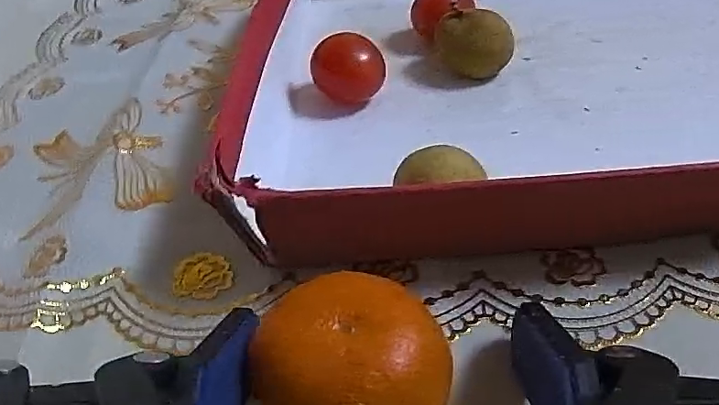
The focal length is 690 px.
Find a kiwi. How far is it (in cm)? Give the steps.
Position in the image: (472, 38)
Edge pixels: (434, 43), (514, 43)
Apparent size = 514 - 434 = 80 px
Physical size: about 3.1 cm
Depth = focal length * physical size / apparent size = 690 * 3.1 / 80 = 26.7 cm
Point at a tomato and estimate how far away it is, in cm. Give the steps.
Position in the image: (349, 68)
Edge pixels: (321, 41), (374, 94)
Apparent size = sqrt((374 - 321)^2 + (94 - 41)^2) = 75 px
Physical size: about 2.8 cm
Depth = focal length * physical size / apparent size = 690 * 2.8 / 75 = 25.8 cm
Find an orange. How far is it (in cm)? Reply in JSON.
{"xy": [349, 361], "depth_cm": 12.3}
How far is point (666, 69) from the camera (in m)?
0.268
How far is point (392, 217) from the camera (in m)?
0.173
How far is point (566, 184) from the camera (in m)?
0.166
